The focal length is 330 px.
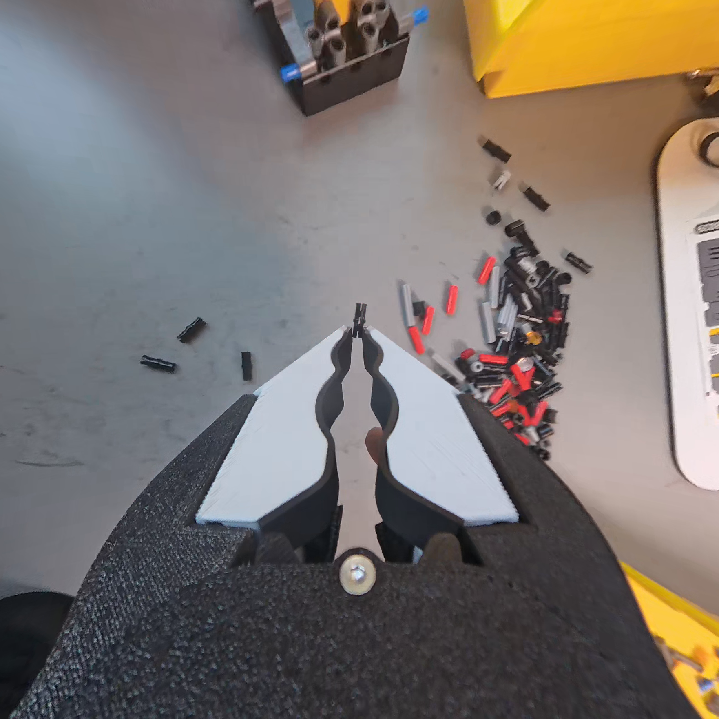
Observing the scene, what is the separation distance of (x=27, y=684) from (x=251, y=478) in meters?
0.220

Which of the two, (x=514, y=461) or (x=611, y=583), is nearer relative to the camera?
(x=611, y=583)

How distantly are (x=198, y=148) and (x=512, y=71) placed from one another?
162 millimetres

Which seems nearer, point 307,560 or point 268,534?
point 268,534

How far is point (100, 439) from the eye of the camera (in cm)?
18.0

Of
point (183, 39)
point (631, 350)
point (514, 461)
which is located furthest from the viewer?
point (631, 350)

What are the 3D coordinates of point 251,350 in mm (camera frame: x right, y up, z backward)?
(-60, 5, -184)

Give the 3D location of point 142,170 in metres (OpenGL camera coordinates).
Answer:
(-0.113, 0.098, -0.173)

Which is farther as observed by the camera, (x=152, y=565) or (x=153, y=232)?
(x=153, y=232)

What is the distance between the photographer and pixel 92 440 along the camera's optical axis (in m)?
0.179

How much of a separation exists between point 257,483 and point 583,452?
21.2cm

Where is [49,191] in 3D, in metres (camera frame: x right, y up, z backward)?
(-0.158, 0.086, -0.170)

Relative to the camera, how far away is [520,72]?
16.4 centimetres

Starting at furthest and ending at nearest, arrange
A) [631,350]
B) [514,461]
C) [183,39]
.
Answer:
1. [631,350]
2. [183,39]
3. [514,461]

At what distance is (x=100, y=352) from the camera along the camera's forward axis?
17.7cm

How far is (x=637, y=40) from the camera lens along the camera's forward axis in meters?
0.153

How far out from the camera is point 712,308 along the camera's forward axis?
0.198m

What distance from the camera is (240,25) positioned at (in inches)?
6.80

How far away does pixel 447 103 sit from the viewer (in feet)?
0.603

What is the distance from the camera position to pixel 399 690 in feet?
0.132

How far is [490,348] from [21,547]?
0.285 m

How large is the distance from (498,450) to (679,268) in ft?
0.697

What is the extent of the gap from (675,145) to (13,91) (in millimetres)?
357
